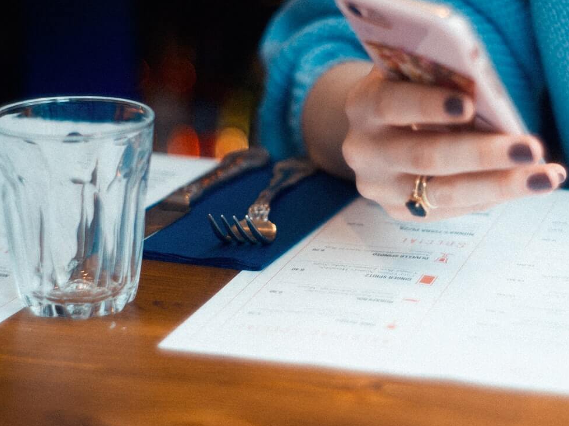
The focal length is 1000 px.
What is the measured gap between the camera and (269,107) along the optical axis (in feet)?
3.48

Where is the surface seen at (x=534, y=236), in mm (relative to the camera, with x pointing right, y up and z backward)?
(186, -17, -735)

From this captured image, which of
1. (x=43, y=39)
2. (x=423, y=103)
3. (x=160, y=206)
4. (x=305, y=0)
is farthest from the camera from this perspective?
(x=43, y=39)

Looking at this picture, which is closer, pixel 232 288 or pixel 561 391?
pixel 561 391

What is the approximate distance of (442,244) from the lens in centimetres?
73

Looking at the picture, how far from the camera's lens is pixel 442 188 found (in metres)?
0.69

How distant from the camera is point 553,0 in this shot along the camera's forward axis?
39.9 inches

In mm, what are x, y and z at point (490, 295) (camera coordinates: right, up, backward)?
(133, -53, -639)

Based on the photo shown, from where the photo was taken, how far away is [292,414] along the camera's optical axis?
0.53 meters

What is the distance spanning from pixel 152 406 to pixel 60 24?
1.82 metres

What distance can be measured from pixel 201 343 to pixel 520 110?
2.11ft

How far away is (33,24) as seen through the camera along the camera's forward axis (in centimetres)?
228

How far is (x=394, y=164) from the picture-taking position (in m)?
0.70

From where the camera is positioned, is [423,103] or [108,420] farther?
[423,103]

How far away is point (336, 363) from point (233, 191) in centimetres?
30

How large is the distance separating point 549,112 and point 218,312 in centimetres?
68

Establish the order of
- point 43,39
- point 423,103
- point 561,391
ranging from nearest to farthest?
point 561,391 → point 423,103 → point 43,39

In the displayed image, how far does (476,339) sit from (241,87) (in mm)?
2676

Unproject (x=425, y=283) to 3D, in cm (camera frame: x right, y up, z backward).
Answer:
(9, -5, -67)

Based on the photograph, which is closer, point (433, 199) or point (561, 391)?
point (561, 391)

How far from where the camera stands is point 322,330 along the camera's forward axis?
608 mm

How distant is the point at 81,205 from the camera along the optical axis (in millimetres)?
638

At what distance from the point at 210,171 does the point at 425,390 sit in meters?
0.41
